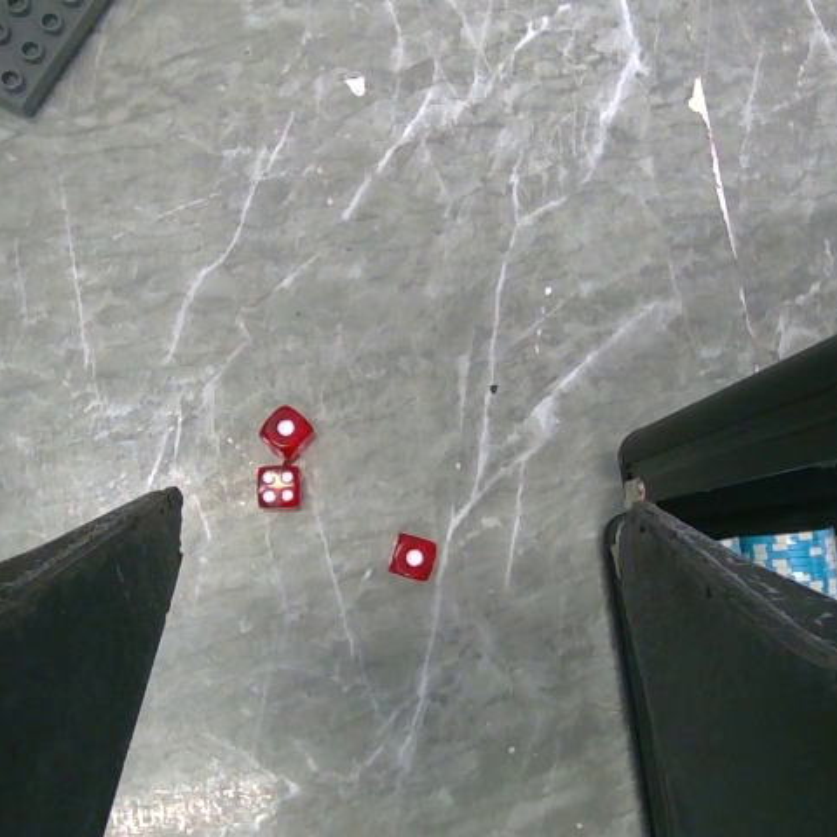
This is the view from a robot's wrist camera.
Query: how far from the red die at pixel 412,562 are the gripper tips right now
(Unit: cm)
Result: approximately 17.0 centimetres
